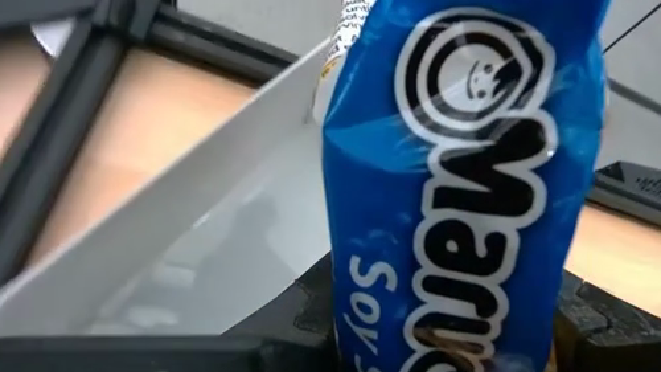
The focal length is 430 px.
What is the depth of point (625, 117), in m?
1.886
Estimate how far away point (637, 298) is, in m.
0.326
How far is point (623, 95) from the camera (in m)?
1.936
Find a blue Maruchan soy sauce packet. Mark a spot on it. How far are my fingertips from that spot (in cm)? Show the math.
Where the fingertips would meet: at (426, 254), depth ≈ 11.0 cm
Blue Maruchan soy sauce packet: at (464, 117), depth ≈ 5.3 cm
Forward = object depth − fingertip depth = 5.3 − 11.0 = -5.7 cm
Right of the fingertips ≈ 0.0 cm
Down from the fingertips ≈ -2.7 cm
Straight-line distance = √(forward² + right² + down²) = √((-5.7)² + 0.0² + (-2.7)²) = 6.3 cm
